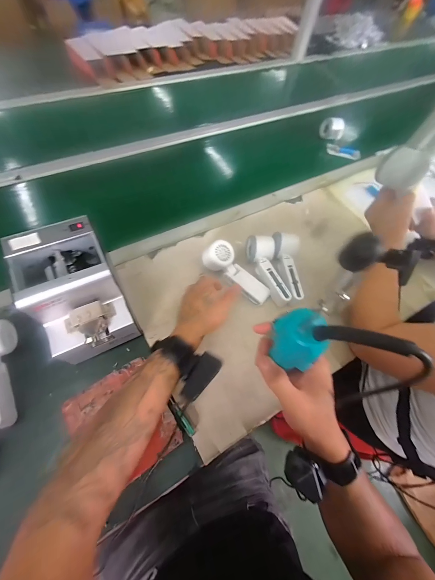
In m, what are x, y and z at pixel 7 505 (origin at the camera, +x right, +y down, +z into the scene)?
(-0.295, 0.303, 0.315)

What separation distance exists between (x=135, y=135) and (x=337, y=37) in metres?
1.15

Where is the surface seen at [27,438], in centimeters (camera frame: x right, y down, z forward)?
(-29.6, 23.1, 35.1)

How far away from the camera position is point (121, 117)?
4.345 feet

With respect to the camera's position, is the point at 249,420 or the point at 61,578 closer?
the point at 61,578

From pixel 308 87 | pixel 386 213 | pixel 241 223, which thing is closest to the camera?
pixel 386 213

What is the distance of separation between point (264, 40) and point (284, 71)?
18.3 cm

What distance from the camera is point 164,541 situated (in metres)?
0.38

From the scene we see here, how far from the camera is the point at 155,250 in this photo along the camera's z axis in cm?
51.5

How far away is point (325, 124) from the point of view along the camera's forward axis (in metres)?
0.79

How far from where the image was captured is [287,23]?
106.7cm

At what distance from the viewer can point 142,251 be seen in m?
0.52

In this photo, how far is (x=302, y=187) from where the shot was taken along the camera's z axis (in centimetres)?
65.9

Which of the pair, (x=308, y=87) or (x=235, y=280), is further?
(x=308, y=87)

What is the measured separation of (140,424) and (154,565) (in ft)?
1.01

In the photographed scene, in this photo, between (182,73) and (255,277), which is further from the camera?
(182,73)

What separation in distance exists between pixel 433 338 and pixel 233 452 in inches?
17.07

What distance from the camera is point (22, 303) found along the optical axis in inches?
11.75

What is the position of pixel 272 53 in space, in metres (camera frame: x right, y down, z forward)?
(0.243, -1.046, 1.062)

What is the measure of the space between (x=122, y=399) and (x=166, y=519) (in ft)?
0.98

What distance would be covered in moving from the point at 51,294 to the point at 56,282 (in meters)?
0.02

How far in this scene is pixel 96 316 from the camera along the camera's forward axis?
0.34 metres

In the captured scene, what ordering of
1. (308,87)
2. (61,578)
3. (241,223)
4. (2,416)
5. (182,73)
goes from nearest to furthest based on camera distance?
(61,578)
(2,416)
(241,223)
(182,73)
(308,87)
